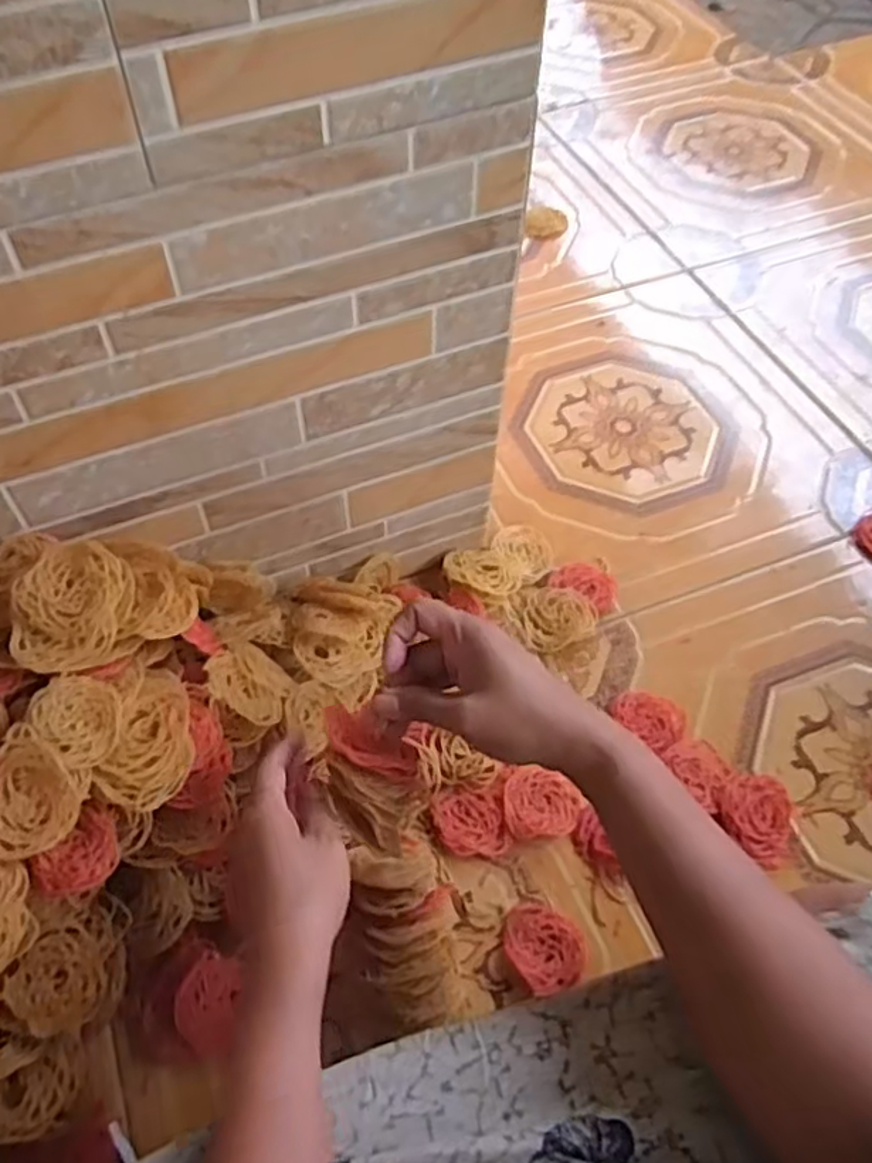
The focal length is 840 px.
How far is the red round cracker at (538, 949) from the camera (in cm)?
57.8
